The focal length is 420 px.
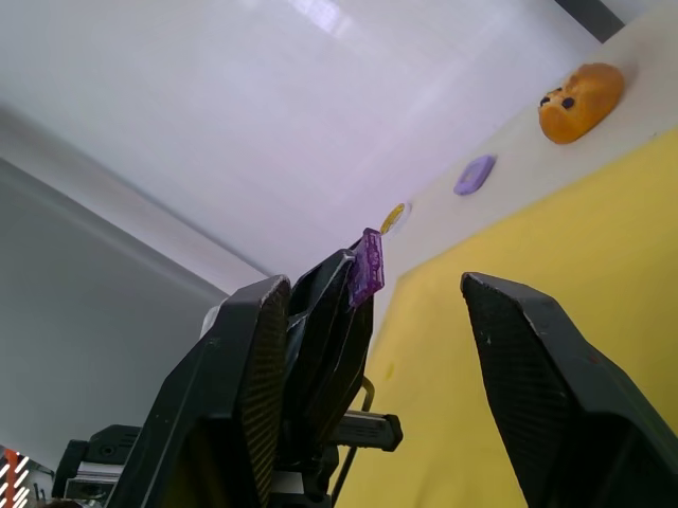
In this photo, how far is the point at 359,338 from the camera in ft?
0.400

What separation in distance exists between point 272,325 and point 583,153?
0.461 m

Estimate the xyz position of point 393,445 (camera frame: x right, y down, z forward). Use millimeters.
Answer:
(19, 73, 159)

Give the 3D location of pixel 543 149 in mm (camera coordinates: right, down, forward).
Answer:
(249, -127, 519)

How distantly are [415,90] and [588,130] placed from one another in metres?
0.444

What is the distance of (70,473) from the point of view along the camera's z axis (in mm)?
120

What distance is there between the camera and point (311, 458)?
0.452ft

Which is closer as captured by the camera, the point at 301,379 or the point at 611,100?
the point at 301,379

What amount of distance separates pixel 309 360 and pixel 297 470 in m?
0.048

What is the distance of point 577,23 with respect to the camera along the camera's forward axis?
67.0cm

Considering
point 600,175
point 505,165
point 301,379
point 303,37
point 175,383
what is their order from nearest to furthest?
point 175,383 < point 301,379 < point 600,175 < point 505,165 < point 303,37

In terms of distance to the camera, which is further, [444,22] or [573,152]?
[444,22]

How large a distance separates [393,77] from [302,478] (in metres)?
0.827

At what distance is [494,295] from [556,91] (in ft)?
1.621

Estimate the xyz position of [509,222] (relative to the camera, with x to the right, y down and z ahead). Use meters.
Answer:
(0.181, -0.032, 0.456)

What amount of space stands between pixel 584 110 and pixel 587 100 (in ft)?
0.037

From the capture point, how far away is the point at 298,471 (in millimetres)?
139

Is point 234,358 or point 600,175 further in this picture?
point 600,175

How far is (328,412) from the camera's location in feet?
0.418

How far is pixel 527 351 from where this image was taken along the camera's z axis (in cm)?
7.1

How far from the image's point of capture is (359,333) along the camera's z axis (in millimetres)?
121

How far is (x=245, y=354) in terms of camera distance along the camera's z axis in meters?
0.066

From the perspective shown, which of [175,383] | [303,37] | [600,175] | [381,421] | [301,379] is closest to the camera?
[175,383]
